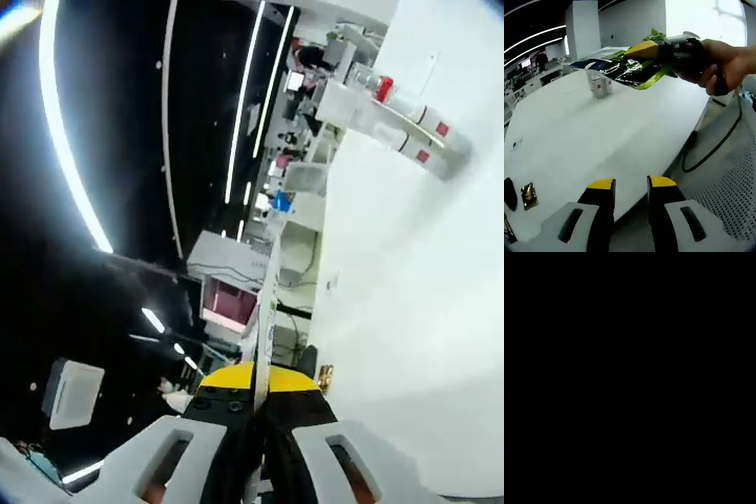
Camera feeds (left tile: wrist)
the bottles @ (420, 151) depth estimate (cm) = 18.5
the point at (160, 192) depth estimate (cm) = 315.9
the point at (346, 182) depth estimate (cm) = 69.4
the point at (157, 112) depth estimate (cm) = 225.2
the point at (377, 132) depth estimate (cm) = 21.0
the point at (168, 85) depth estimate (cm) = 208.7
